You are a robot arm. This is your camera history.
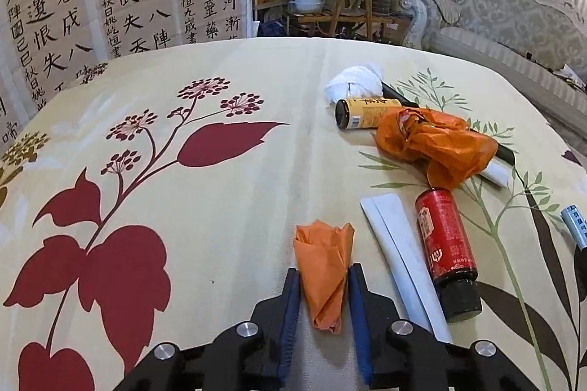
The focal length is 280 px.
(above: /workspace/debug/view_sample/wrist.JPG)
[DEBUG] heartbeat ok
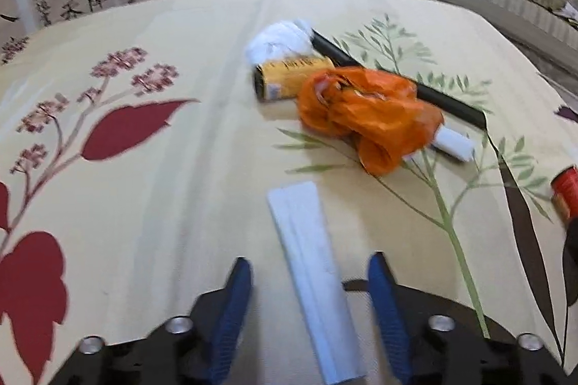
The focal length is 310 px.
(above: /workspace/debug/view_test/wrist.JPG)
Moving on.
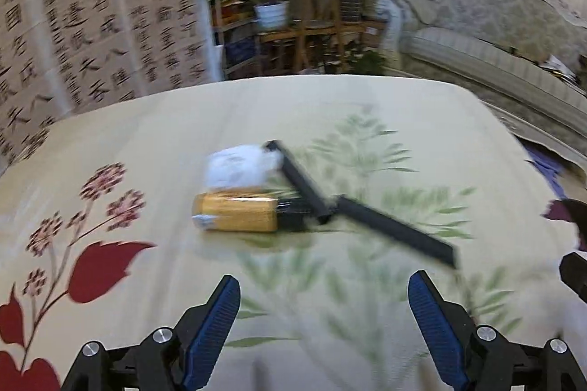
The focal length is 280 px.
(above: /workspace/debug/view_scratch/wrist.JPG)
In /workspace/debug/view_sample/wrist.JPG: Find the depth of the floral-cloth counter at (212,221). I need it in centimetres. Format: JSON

{"estimate_cm": 14.6}

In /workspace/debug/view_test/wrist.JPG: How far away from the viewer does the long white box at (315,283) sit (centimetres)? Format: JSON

{"estimate_cm": 11.4}

